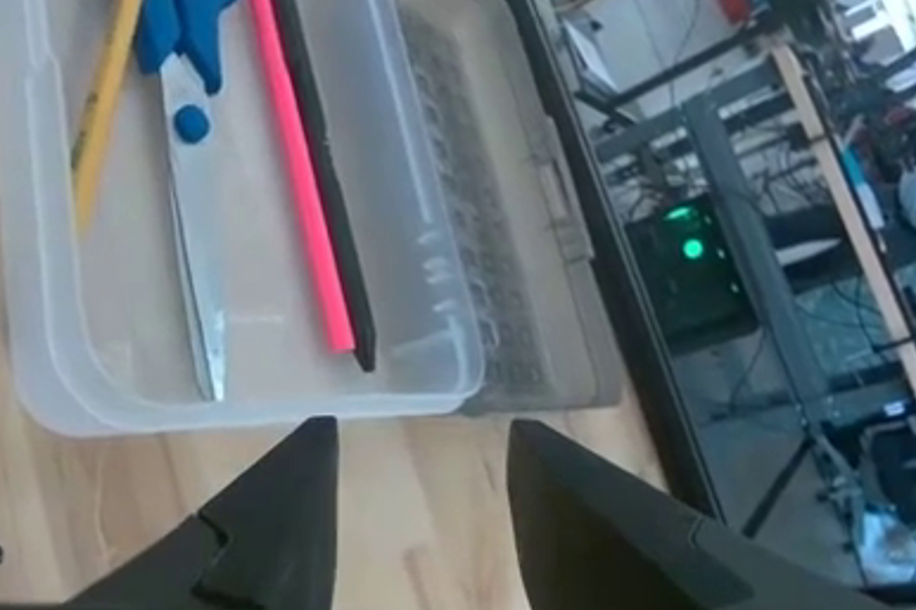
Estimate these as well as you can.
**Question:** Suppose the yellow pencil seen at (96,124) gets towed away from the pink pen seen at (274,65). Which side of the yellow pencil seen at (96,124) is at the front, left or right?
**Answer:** left

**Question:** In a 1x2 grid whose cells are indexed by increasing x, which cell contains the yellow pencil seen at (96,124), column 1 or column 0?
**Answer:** column 0

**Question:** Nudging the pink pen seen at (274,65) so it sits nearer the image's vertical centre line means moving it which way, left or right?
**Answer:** right

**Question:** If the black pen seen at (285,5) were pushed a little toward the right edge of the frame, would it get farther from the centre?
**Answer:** no

